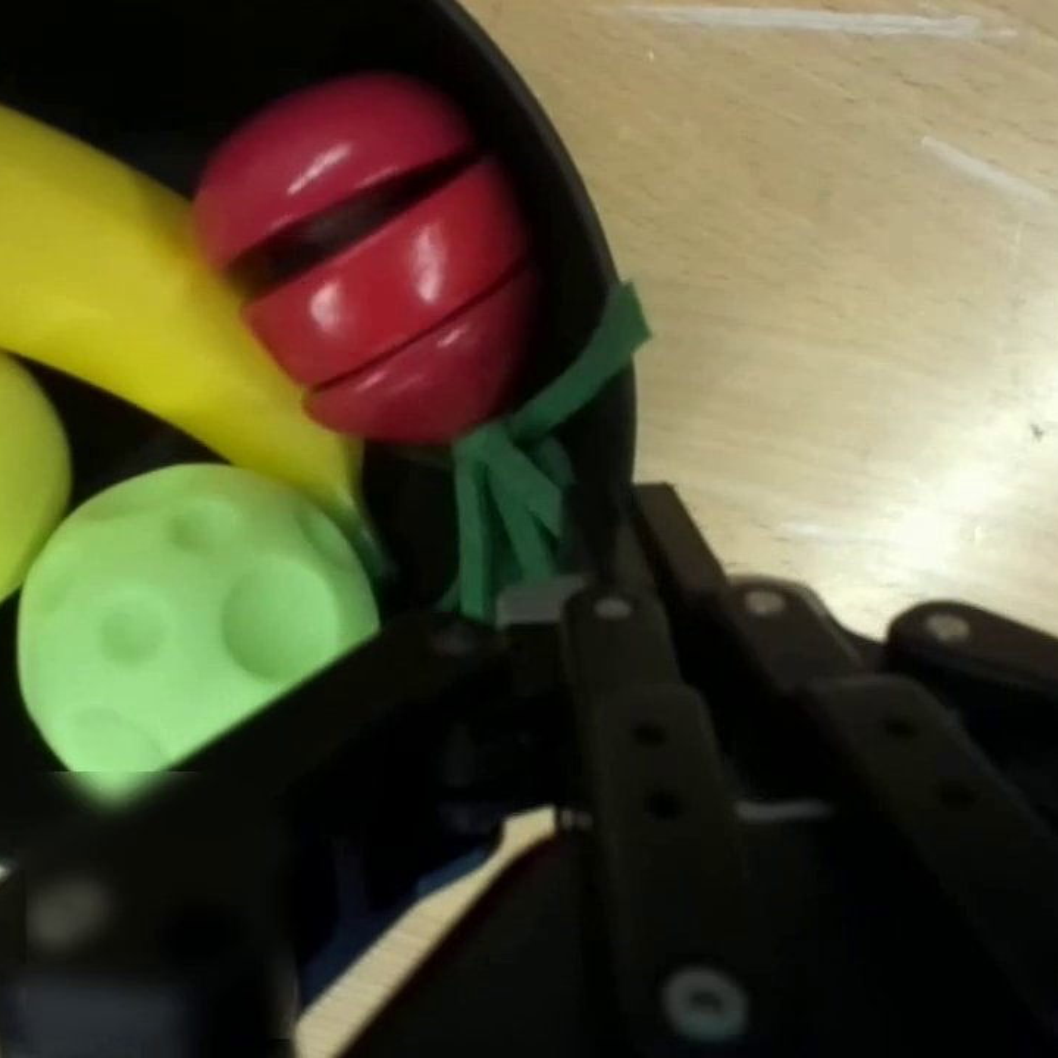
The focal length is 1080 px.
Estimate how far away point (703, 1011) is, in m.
0.067
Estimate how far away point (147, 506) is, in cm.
18.3
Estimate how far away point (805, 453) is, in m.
0.239
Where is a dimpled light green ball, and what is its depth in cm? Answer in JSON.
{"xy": [194, 589], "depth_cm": 17.5}
